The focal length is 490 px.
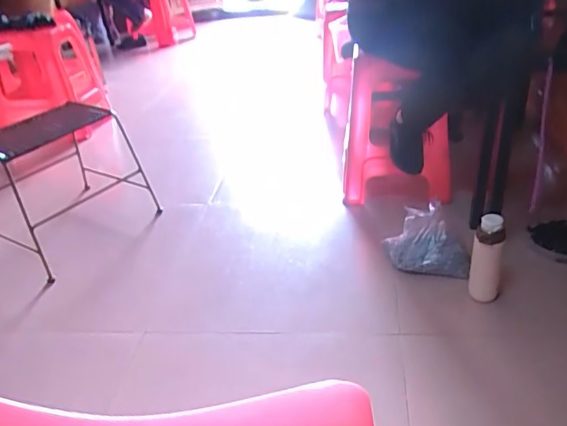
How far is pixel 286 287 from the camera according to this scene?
1.300m

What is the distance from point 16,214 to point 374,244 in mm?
1004

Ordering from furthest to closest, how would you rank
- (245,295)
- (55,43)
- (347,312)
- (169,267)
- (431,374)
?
(55,43) → (169,267) → (245,295) → (347,312) → (431,374)

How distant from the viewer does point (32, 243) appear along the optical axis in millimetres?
1443

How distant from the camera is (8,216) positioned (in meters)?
1.463

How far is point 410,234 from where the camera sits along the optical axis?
1.306m

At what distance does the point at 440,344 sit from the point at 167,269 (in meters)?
0.831

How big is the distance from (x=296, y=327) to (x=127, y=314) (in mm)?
473

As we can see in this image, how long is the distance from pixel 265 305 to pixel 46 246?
0.762m

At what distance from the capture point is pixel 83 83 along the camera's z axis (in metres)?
2.644

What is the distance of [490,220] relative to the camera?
109.3cm

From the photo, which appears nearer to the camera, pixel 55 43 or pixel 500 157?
pixel 500 157

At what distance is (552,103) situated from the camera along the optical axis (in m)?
1.633

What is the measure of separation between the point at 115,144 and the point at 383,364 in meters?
1.844

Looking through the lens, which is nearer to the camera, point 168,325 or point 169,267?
point 168,325

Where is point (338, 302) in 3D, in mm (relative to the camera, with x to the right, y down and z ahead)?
(136, 217, 1190)

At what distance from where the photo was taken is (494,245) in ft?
3.576

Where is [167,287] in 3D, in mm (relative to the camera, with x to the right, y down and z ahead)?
(-324, 212, 1421)

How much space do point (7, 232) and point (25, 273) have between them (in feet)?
0.453

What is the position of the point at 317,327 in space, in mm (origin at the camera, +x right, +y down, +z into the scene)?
(81, 268, 1155)

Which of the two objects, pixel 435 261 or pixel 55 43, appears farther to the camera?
pixel 55 43

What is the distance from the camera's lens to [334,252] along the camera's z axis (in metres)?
1.358

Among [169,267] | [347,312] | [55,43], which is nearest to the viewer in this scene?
[347,312]
